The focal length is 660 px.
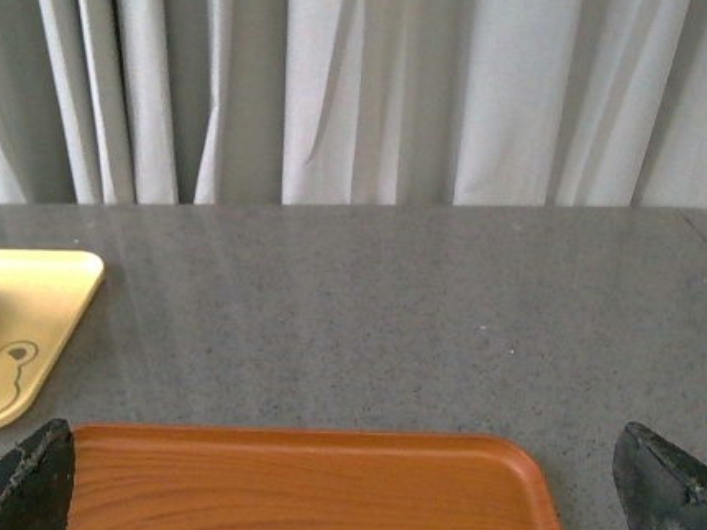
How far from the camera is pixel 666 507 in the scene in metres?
0.090

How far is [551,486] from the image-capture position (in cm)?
39.3

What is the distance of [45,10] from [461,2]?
38.3cm

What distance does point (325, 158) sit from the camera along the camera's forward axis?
2.203 feet

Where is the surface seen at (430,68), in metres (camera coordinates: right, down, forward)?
(0.073, -0.189, 0.647)

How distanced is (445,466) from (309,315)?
0.593ft

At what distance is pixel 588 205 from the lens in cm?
71.3

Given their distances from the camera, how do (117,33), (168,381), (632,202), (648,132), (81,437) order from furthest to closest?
(632,202)
(648,132)
(117,33)
(168,381)
(81,437)

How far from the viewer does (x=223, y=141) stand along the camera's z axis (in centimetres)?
67.4

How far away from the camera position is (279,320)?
52.5cm

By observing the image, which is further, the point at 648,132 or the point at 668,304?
the point at 648,132

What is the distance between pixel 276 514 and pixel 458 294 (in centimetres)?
27.0

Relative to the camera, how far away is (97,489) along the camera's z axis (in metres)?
0.368

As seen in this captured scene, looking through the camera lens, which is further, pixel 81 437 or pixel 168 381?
pixel 168 381

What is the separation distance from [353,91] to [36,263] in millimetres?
338

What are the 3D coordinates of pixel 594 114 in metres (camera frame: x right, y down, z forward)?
(0.227, -0.143, 0.649)

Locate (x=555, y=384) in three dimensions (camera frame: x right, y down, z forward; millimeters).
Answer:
(141, 85, 472)

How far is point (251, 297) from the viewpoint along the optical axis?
1.809 feet

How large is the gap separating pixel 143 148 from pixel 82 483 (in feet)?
1.273

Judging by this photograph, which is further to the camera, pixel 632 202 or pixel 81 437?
pixel 632 202

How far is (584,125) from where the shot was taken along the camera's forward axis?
2.160 feet

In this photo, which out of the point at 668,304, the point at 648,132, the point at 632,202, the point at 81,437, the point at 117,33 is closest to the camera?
the point at 81,437

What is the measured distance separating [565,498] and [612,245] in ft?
1.080
